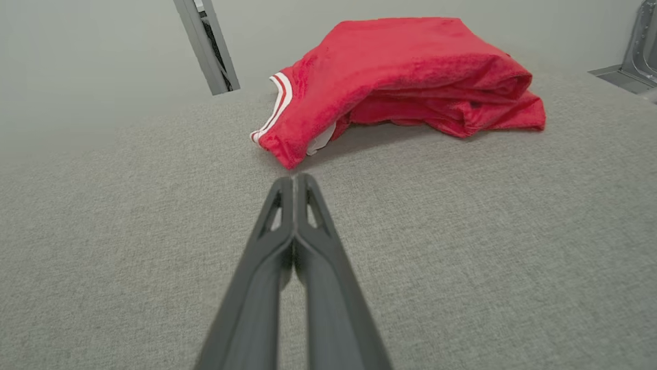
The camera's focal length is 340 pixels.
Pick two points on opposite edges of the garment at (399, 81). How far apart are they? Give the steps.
Real span ≈ 19.9 cm
Endpoints: (275, 101), (518, 64)
Span in pixels = sqrt((518 - 275)^2 + (101 - 64)^2) = 246 px
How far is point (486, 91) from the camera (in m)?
0.254
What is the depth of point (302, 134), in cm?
25.2
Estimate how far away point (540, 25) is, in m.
0.758
